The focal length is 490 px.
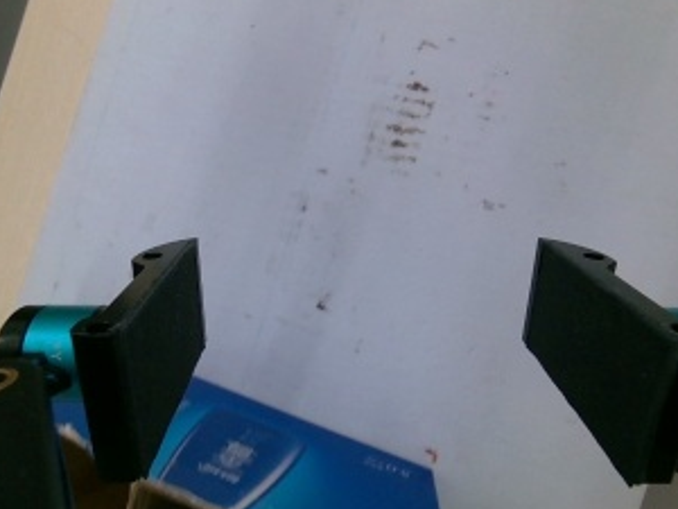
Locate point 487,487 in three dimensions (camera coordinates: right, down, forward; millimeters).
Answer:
(107, 169, 356)

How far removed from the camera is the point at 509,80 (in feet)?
1.209

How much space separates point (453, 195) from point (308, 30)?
172 mm

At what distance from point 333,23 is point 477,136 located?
14.3cm

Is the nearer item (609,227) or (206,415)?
(206,415)

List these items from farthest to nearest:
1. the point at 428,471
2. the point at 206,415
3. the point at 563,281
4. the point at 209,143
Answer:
the point at 209,143 → the point at 428,471 → the point at 206,415 → the point at 563,281

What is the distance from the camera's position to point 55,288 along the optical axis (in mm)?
400

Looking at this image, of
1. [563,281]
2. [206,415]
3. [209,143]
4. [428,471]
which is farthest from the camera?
[209,143]

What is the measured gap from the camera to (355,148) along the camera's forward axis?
0.378 m

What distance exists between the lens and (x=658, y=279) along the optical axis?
0.352m

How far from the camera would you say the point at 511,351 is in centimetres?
36.0

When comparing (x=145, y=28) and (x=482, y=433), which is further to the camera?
(x=145, y=28)

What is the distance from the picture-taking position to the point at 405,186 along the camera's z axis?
37.3cm

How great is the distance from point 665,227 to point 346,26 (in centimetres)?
27.7

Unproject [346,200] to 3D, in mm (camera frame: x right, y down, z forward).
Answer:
(6, -41, 377)

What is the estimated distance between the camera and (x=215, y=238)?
386 mm

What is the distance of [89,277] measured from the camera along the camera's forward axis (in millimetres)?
396

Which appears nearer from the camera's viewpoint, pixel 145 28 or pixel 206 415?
pixel 206 415

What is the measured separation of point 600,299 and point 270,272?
0.310m

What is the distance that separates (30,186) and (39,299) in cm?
10.4

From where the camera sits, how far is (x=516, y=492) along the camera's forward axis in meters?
0.354

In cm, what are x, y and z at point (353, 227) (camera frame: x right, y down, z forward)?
(1.1, -2.1, 37.5)

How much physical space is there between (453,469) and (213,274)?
0.762 ft
